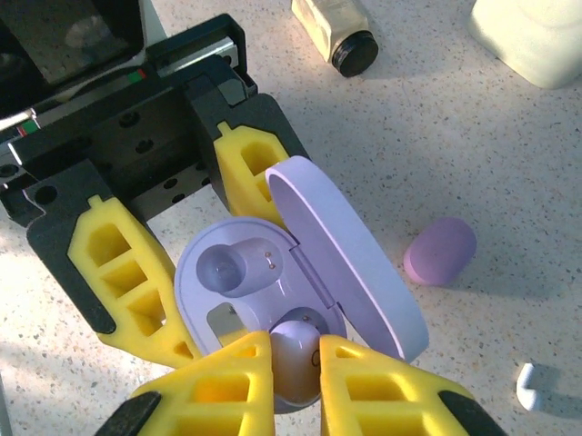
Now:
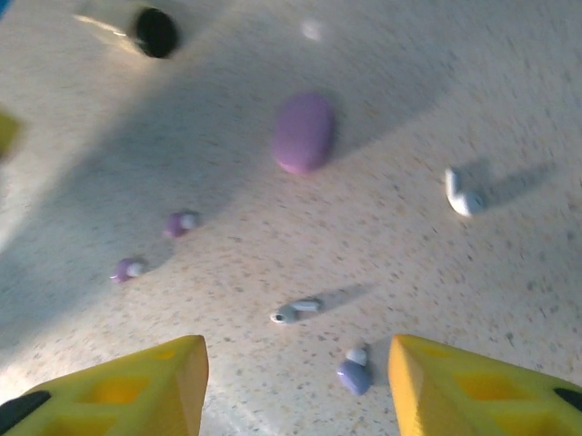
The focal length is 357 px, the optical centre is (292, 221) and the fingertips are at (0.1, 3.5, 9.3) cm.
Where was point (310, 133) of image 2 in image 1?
[443, 257]
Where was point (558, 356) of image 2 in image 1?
out of view
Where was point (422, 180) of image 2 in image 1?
[503, 352]
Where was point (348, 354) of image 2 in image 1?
out of view
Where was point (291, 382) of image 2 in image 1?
out of view
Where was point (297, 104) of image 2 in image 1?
[447, 224]
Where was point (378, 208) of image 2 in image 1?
[458, 351]
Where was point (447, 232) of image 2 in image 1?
[501, 406]
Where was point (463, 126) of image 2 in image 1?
[556, 332]
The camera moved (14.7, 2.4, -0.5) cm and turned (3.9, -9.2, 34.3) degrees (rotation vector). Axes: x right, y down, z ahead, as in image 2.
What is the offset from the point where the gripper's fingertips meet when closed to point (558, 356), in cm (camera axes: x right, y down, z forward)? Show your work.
Match in image 1: out of view, so can't triangulate
Depth by eye: about 19.0 cm
Right of the camera: about 14.4 cm
Down from the camera: about 7.3 cm
From the fingertips = (right, down, depth) - fingertips = (14.4, 7.3, 19.0) - (0.1, 3.5, 9.3) = (14.3, 3.8, 9.7) cm
Would the fingertips close on that exact spot? no
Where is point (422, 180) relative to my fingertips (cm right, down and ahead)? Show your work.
Match in image 1: (503, 352)
Lens distortion: small
With the camera's turn undone = (503, 352) rotated by (-3.9, 9.2, -34.3) degrees = (644, 215)
Disparity in x = 644 - 422 = 222 px
Pixels from centre = 644 - 292 = 352 px
Depth = (focal length * move right - pixels from centre * move ahead) / disparity = (357 * 14.7 - 352 * (-0.5)) / 222 = (5247.9 - (-176)) / 222 = 5423.9 / 222 = 24.4 cm
Right of the camera = (x - centre x) * depth / focal length = (422 - 292) * 24.4 / 357 = 8.9 cm
Down from the camera = (y - centre y) * depth / focal length = (180 - 221) * 24.4 / 357 = -2.8 cm
From the fingertips = (right, down, depth) - fingertips = (8.9, -2.8, 24.4) - (0.1, 3.5, 9.3) = (8.8, -6.3, 15.1) cm
Would the fingertips close on that exact spot? no
